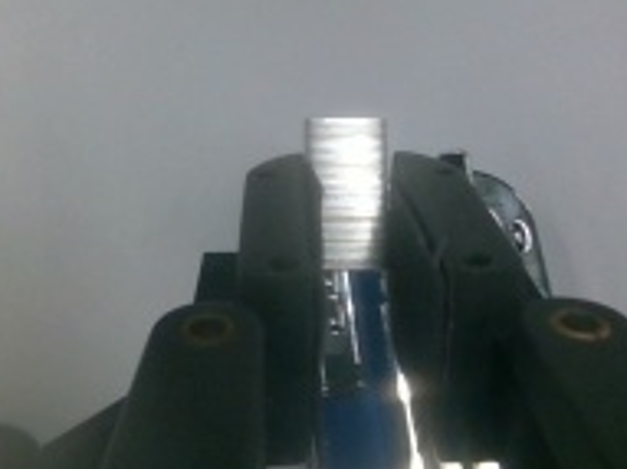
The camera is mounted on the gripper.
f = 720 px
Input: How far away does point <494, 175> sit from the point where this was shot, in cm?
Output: 18.2 centimetres
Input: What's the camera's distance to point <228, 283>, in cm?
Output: 8.8 centimetres
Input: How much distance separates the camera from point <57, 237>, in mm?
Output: 179 millimetres
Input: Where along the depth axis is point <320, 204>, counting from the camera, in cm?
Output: 9.5 centimetres
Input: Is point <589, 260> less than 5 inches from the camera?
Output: nope
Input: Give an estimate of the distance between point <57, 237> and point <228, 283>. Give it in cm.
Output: 10.7 centimetres
